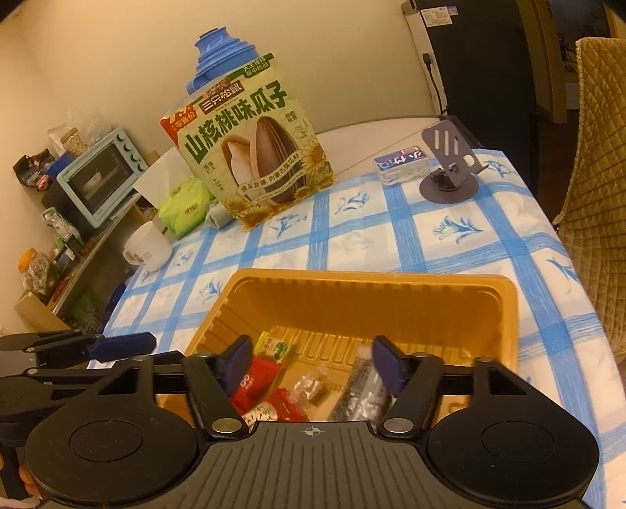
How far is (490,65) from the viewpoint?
1.696 ft

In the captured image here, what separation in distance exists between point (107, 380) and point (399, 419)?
8.1cm

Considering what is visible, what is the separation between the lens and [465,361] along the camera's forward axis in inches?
8.38

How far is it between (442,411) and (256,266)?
0.32m

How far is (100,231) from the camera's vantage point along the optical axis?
3.128ft

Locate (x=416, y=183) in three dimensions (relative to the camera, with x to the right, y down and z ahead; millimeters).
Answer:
(156, -130, 407)

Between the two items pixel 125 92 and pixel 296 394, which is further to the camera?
pixel 125 92

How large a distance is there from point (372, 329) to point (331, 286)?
5.6 centimetres

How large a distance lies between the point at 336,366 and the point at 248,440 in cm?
22.2

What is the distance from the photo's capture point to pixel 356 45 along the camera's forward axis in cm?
79.4

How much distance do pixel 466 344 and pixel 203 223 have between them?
58.5 cm

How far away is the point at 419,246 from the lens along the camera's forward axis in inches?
12.71

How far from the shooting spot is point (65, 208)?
0.86 m

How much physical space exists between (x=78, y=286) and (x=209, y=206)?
100.2 cm

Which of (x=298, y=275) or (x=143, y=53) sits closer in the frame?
(x=298, y=275)

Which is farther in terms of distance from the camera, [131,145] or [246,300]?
[131,145]

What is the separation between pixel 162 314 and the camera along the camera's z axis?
0.45m

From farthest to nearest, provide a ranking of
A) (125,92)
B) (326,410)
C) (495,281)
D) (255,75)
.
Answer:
(125,92) > (255,75) > (326,410) > (495,281)

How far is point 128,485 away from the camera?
33 mm

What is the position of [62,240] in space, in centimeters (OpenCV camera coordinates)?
(-106.9, -13.1, 91.1)

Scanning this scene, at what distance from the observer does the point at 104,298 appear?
1.17 meters

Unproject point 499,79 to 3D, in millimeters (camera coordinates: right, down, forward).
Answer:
(499, -511, 537)

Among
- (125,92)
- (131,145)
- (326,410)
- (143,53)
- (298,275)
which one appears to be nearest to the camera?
(326,410)
